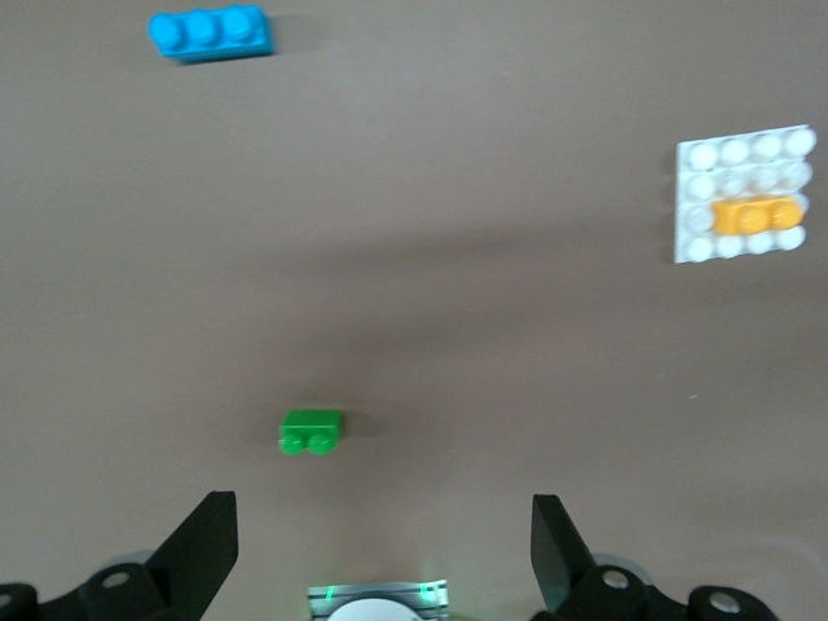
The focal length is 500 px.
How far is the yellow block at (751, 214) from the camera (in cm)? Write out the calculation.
True size ≈ 8.4 cm
Edges: (714, 219), (800, 209)
Size in the image = √((800 - 714)² + (219 - 209)²) = 87 px
Distance from the camera = focal length × true size / size in the image = 500 × 8.4 / 87 = 48.3 cm
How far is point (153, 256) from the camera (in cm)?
53.4
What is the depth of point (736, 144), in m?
0.495
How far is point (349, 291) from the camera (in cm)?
54.7
